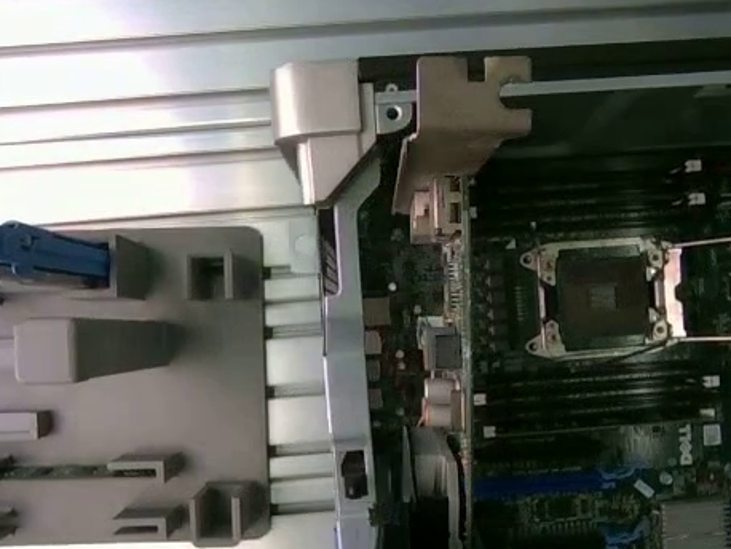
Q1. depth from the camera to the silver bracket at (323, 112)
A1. about 25.1 centimeters

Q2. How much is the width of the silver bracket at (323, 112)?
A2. about 4.1 centimeters

